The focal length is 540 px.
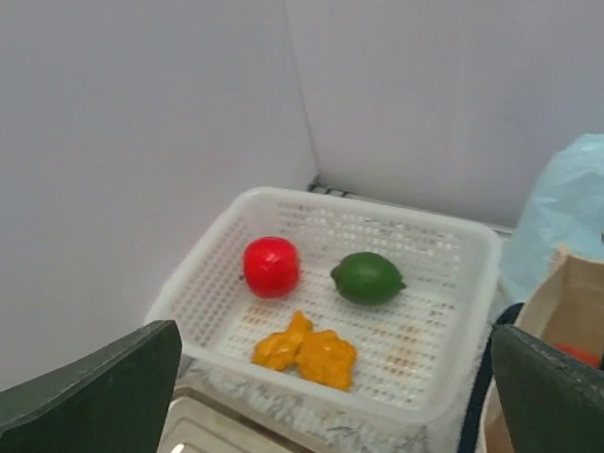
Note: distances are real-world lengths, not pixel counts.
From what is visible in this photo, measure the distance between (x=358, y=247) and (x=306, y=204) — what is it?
8.7 centimetres

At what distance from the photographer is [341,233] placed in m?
0.703

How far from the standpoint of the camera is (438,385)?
0.582 m

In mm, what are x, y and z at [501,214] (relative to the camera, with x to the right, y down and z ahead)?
(296, -18, 779)

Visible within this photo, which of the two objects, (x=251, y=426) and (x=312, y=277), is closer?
(x=251, y=426)

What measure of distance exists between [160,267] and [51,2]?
290 mm

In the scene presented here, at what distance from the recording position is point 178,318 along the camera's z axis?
629mm

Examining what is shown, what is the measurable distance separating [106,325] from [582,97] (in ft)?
1.958

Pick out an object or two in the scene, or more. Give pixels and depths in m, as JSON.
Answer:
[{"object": "green fruit", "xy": [367, 278], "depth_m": 0.639}, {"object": "white basket", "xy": [460, 266], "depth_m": 0.636}, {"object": "red apple", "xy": [270, 266], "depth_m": 0.668}]

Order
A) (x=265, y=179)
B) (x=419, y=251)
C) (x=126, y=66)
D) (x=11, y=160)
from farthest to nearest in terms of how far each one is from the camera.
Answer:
(x=265, y=179) → (x=419, y=251) → (x=126, y=66) → (x=11, y=160)

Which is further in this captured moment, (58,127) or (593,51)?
(593,51)

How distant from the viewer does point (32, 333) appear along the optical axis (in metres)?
0.504

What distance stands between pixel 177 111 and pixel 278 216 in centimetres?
19.9

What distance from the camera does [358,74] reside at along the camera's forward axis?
0.754 m

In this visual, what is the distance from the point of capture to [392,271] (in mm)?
648

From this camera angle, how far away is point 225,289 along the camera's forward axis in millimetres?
693

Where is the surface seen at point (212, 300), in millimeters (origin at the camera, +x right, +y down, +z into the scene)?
(-110, 93, 675)

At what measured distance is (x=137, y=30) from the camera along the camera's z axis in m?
0.545
